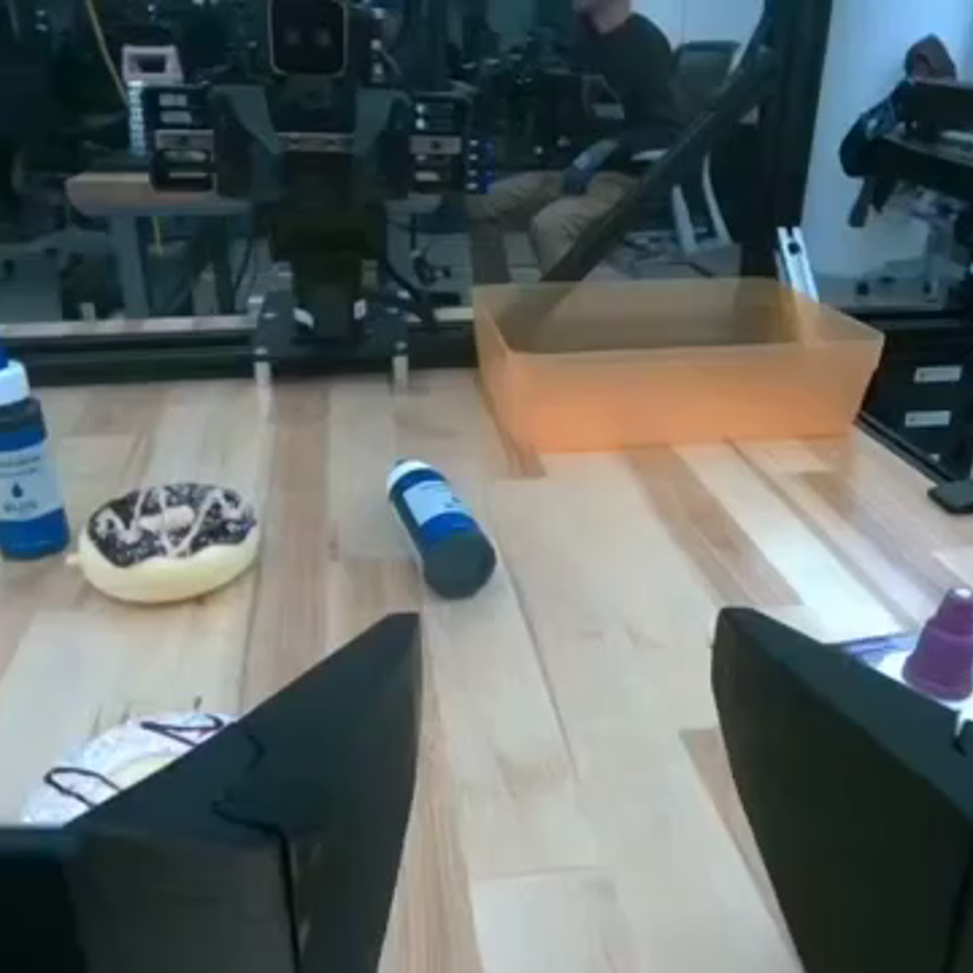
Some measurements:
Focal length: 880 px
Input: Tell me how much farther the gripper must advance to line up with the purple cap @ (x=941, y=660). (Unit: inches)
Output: 3.2 inches
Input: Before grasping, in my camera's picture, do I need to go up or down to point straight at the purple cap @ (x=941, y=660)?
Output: down
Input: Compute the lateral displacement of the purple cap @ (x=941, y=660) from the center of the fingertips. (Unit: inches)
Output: 3.6 inches right
